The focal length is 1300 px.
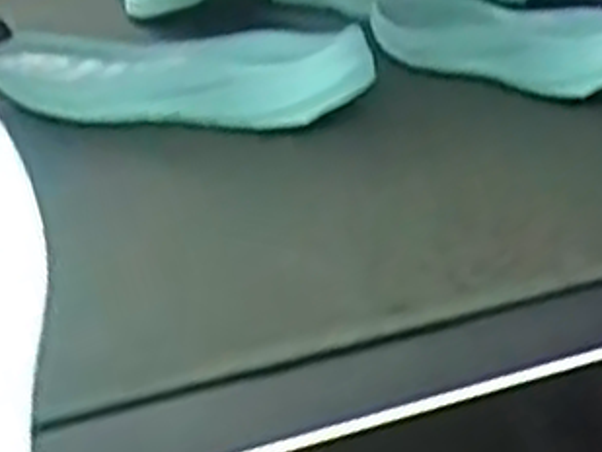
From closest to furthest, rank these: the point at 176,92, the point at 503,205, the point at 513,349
the point at 513,349
the point at 503,205
the point at 176,92

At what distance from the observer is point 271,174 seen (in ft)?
1.996

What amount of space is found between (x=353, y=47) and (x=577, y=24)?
0.139 metres

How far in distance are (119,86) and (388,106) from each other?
142mm

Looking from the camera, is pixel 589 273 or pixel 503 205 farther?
pixel 503 205

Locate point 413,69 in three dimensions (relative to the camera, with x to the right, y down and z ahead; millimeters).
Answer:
(65, -91, 744)

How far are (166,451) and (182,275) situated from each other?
0.100m

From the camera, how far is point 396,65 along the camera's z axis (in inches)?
29.57

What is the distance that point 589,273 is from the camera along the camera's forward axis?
0.476 metres

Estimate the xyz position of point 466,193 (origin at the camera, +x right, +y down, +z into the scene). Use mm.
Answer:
(71, -14, 554)

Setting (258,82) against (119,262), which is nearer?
(119,262)

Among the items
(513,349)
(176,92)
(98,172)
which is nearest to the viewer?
(513,349)

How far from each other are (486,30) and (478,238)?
11.04 inches

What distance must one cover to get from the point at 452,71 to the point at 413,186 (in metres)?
0.178

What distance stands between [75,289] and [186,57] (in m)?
0.258

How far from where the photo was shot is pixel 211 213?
56.6 centimetres

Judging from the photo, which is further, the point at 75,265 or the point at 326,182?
the point at 326,182

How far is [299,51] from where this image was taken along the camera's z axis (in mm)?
680

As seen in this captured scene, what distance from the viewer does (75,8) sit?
38.04 inches

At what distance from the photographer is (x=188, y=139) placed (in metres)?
0.653

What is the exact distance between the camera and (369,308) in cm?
45.6

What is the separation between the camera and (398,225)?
52.7cm

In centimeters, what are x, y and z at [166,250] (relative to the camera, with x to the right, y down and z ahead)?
(-5.3, 1.0, 52.8)
